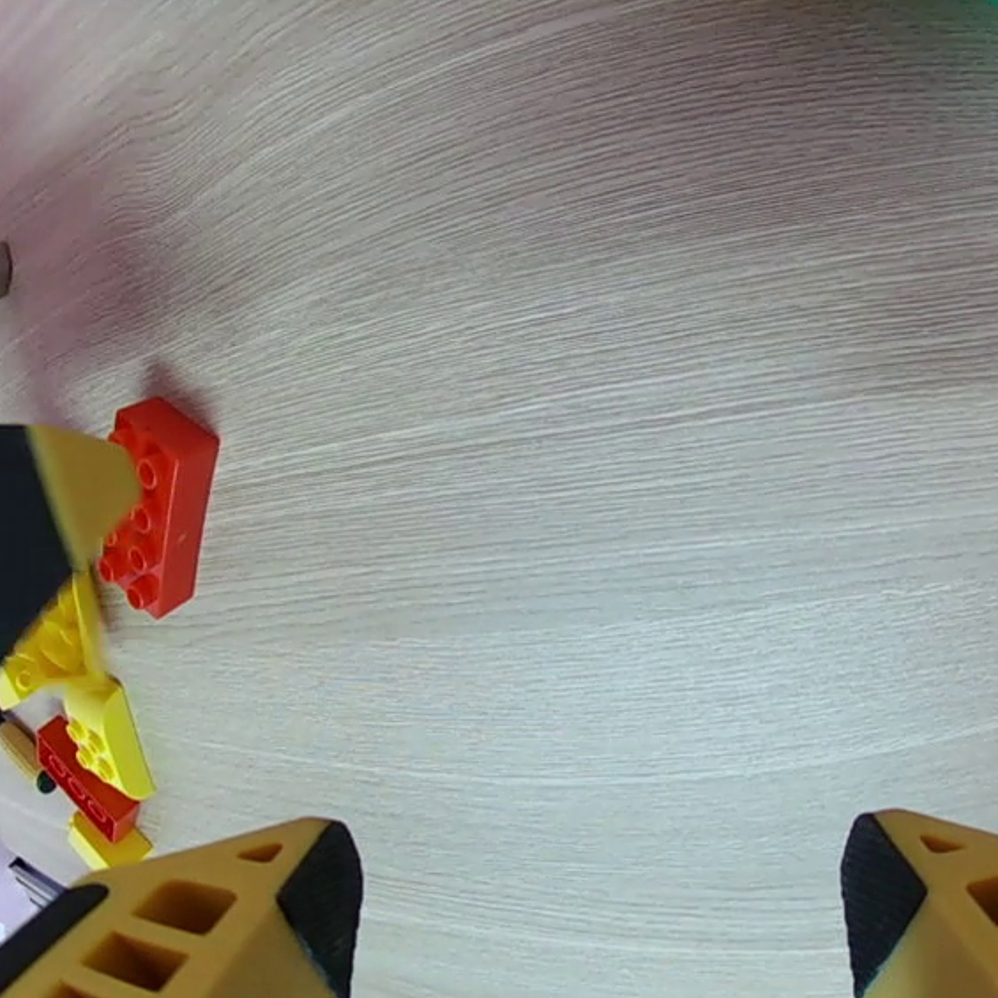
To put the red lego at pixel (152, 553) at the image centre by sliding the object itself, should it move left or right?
right
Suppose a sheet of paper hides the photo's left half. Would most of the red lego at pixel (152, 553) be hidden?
yes
